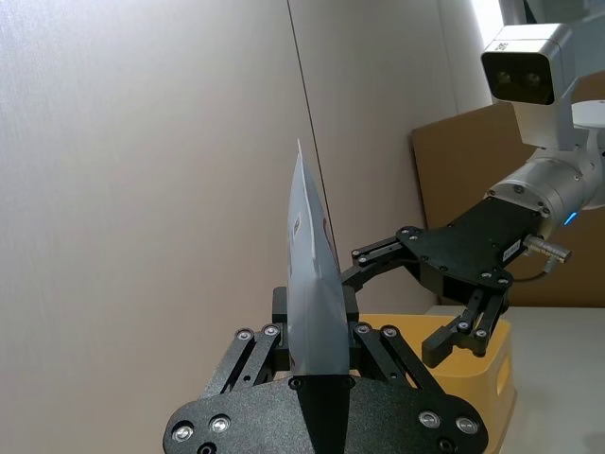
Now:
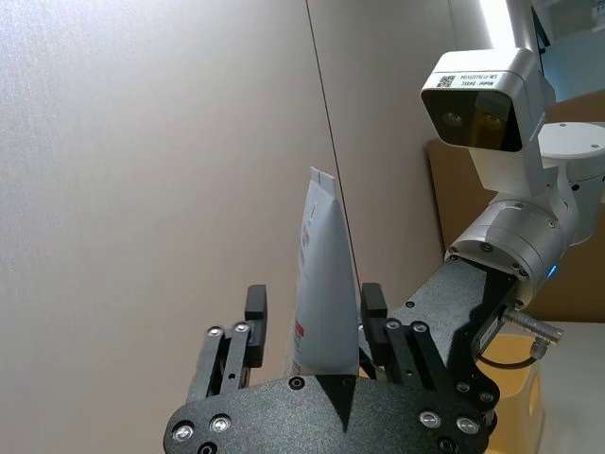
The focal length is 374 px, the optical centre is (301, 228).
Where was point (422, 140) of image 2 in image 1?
[406, 130]
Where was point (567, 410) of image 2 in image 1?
[539, 390]
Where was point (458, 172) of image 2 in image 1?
[442, 161]
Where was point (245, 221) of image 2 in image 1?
[221, 208]
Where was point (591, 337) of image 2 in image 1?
[568, 321]
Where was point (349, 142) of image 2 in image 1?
[330, 131]
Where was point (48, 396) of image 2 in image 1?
[18, 377]
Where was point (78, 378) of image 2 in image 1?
[50, 360]
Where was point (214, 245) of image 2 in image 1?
[189, 231]
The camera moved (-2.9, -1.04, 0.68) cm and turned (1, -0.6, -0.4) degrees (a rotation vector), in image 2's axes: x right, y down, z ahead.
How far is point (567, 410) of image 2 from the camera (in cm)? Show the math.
In image 1: (539, 390)
Lens distortion: small
Corrected for the turn = (539, 390) rotated by (-1, 0.6, 0.4) degrees = (545, 401)
Disparity in x = 545 - 567 = -22 px
Pixels from centre = 545 - 301 = 244 px
Depth = (focal length · move right - pixels from centre · move ahead) / disparity = (374 · (-2.9) - 244 · 0.68) / (-22) = (-1084.6 - 165.92) / (-22) = -1250.52 / (-22) = 56.8 cm
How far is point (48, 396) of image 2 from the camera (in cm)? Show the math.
In image 1: (18, 377)
Lens distortion: small
Corrected for the turn = (18, 377) rotated by (-1, 0.6, 0.4) degrees = (21, 381)
Disparity in x = 21 - 48 = -27 px
Pixels from centre = 21 - 301 = -280 px
Depth = (focal length · move right - pixels from centre · move ahead) / disparity = (374 · (-2.9) - (-280) · 0.68) / (-27) = (-1084.6 - (-190.4)) / (-27) = -894.2 / (-27) = 33.1 cm
